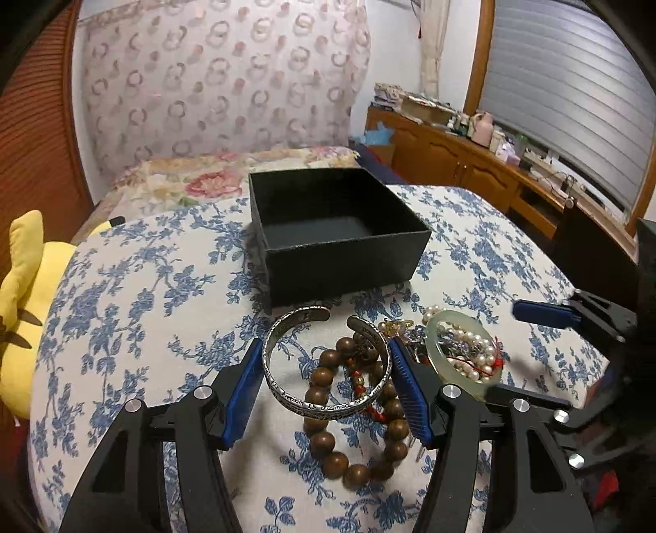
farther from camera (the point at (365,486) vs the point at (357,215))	The point at (357,215)
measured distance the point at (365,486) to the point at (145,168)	139.7 cm
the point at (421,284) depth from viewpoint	22.4 cm
